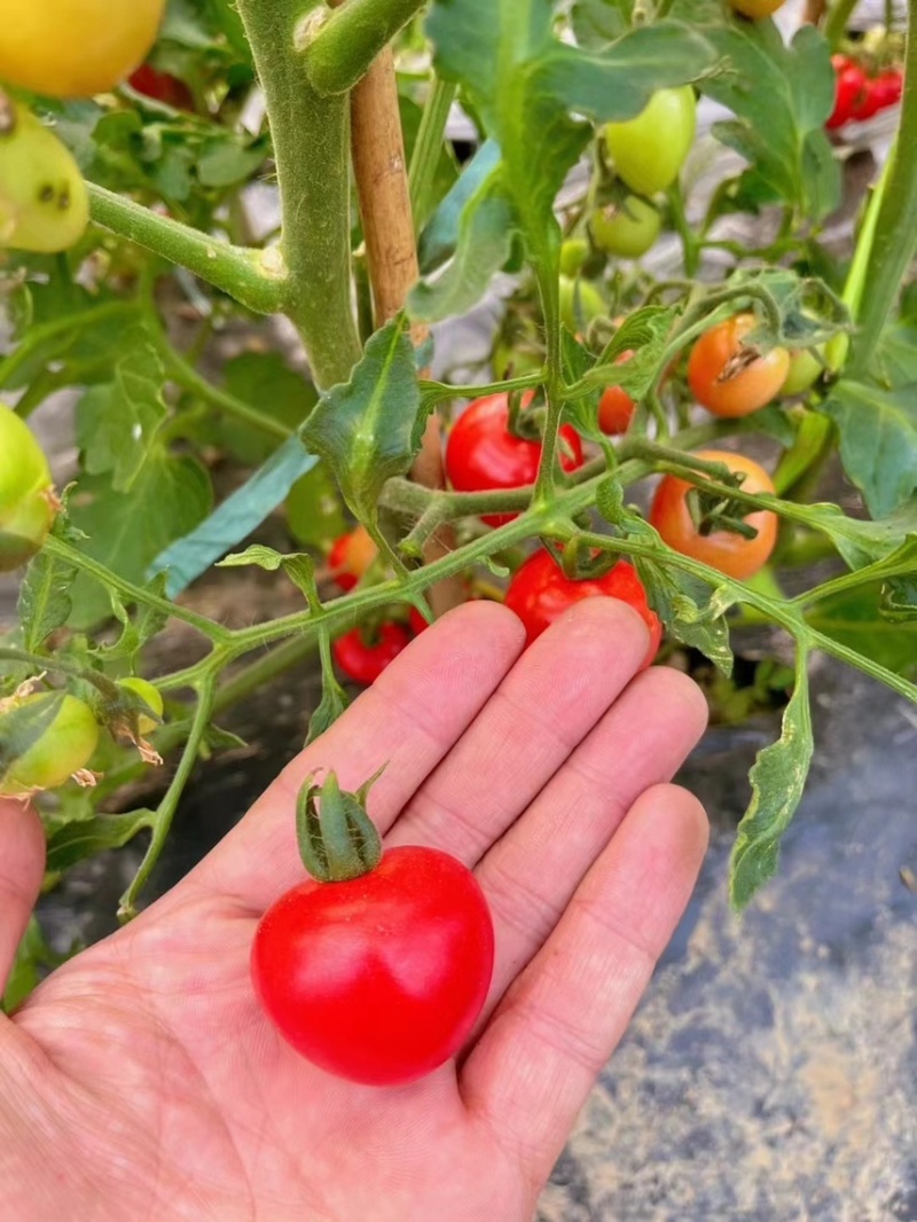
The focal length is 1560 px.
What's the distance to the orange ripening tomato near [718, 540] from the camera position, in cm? ~39.2 cm
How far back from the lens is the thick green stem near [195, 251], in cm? ~32.3 cm
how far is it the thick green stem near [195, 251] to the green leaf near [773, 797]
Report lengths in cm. ~16.4 cm
